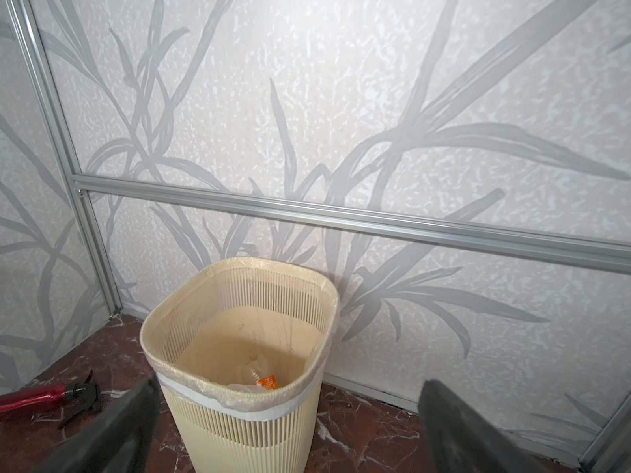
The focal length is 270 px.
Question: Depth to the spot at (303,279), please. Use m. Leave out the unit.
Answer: 0.481

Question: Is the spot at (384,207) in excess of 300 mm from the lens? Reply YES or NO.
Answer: YES

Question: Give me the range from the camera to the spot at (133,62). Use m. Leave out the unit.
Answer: 0.498

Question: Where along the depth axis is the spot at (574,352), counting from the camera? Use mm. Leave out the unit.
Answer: 499

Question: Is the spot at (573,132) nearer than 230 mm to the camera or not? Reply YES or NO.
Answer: NO

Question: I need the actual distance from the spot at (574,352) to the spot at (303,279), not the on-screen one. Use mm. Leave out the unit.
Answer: 467

